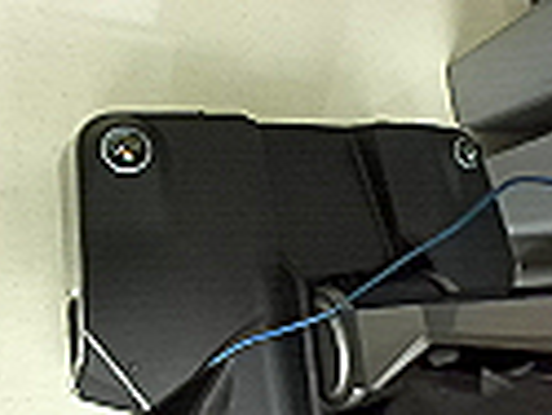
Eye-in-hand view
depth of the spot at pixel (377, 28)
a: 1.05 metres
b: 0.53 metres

a: 1.05 metres

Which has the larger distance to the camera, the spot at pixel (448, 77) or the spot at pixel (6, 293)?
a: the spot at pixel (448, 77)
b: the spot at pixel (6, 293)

a: the spot at pixel (448, 77)

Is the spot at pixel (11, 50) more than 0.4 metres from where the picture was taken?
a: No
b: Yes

b: Yes

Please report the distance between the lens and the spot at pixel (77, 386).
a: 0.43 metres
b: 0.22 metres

a: 0.43 metres

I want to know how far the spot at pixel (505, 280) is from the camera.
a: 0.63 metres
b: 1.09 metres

a: 0.63 metres

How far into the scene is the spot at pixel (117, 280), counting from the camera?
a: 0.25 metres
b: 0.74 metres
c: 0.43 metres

c: 0.43 metres

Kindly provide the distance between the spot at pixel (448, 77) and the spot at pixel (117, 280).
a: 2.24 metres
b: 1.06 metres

b: 1.06 metres

